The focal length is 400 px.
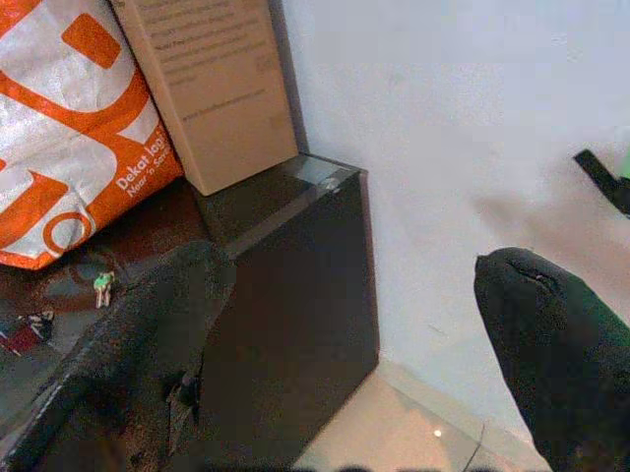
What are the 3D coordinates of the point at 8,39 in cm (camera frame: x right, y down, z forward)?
(-32.6, -21.0, 41.7)

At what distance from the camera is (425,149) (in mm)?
530

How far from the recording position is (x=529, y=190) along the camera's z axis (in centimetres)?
45.3

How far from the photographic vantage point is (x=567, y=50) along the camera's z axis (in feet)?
1.146

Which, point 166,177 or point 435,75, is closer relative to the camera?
point 435,75

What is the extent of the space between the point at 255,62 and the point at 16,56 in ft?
0.889

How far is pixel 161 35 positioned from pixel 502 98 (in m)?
0.393

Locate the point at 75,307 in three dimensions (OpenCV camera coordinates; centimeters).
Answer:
(-29.0, 8.3, 47.5)

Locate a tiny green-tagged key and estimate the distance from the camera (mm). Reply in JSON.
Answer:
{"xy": [101, 286], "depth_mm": 484}

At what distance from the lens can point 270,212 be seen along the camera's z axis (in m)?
0.545

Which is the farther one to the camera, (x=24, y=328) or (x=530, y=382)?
(x=24, y=328)

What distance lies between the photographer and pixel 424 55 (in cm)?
45.2

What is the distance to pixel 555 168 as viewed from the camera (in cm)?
41.6

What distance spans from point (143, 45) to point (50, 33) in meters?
0.095

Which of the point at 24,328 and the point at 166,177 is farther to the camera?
the point at 166,177

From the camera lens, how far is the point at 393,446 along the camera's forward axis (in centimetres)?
81.1

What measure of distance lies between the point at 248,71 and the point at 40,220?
1.083 feet

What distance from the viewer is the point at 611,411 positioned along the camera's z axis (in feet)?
0.198
